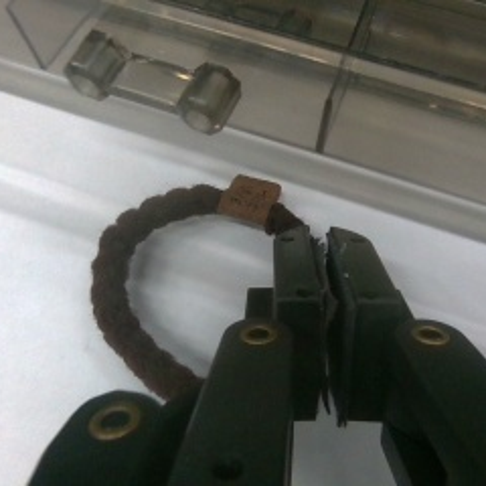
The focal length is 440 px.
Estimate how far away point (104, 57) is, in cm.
8.9
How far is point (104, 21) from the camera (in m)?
0.088
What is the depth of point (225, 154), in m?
0.142
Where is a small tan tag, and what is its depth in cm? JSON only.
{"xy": [248, 201], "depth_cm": 10.5}
